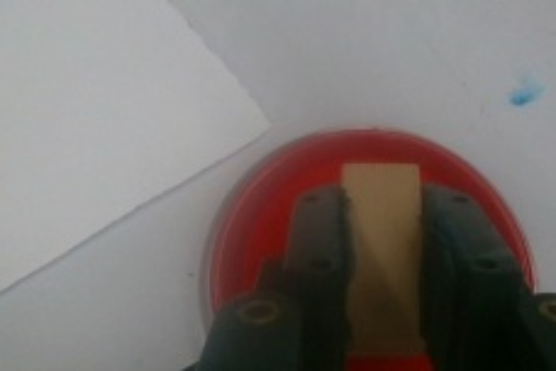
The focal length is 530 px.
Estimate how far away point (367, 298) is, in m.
0.096
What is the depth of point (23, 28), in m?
0.153
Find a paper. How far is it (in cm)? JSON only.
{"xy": [30, 128], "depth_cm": 14.2}
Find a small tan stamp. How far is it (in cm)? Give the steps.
Location: (381, 250)
Edges: (381, 163), (386, 356)
Span in pixels = sqrt((386 - 381)**2 + (356 - 163)**2) = 193 px
Physical span ~ 3.6 cm
Distance = focal length * physical span / span in pixels = 530 * 3.6 / 193 = 9.9 cm
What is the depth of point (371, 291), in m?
0.096
